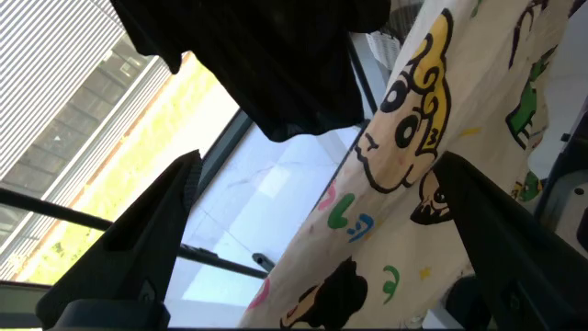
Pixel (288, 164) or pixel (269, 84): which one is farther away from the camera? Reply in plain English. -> My answer is pixel (288, 164).
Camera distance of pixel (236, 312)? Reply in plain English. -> Roughly 100.9 cm.
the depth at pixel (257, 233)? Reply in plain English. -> It's 109.6 cm away.
